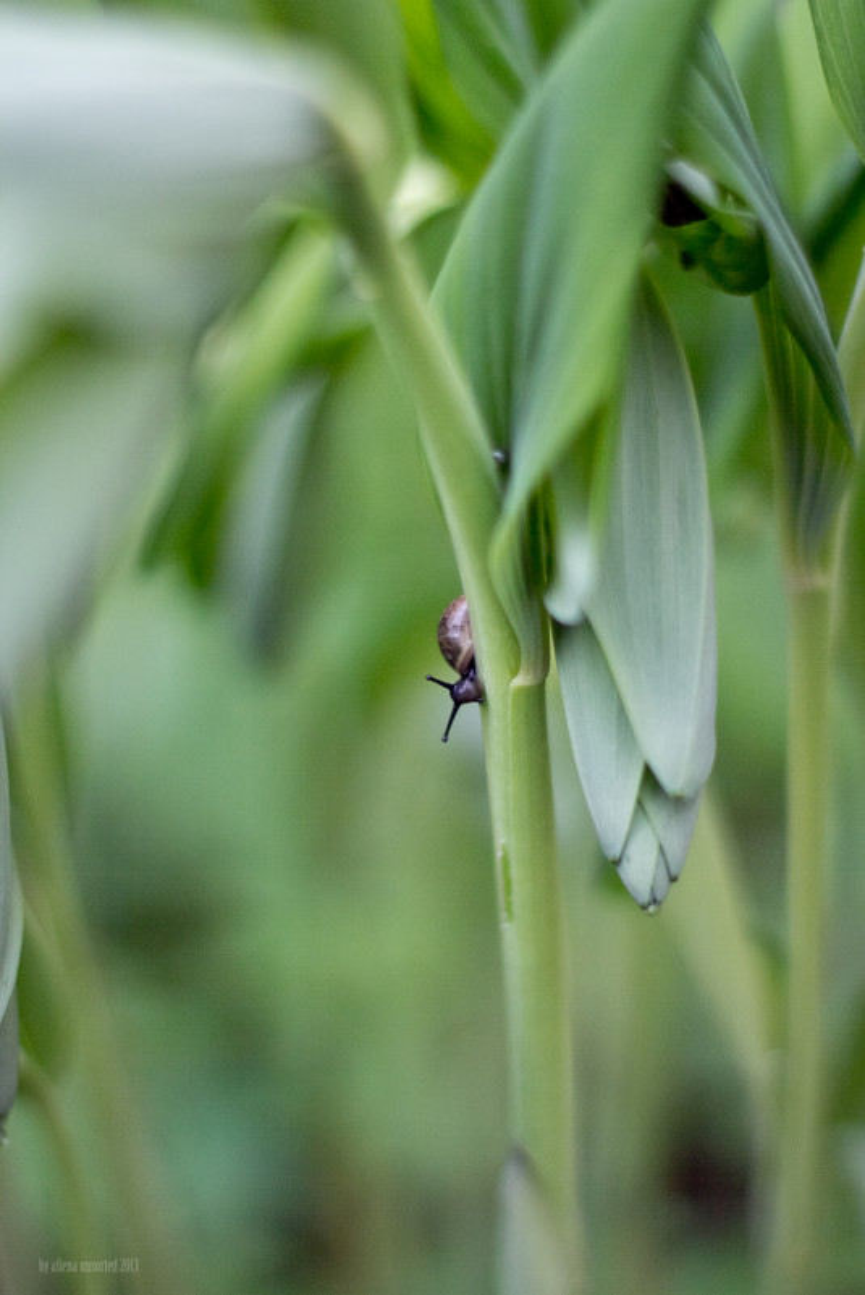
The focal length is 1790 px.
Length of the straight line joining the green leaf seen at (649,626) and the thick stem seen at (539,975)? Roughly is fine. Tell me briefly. Just about 4 centimetres.
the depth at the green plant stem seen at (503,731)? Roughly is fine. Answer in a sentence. It's roughly 19 centimetres from the lens.
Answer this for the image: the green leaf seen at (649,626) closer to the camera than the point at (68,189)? No.
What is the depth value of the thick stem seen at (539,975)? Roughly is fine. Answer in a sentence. Its depth is about 19 centimetres.
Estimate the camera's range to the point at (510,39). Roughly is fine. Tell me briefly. 19 centimetres.
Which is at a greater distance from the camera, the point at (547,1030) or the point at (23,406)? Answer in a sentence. The more distant is the point at (547,1030).
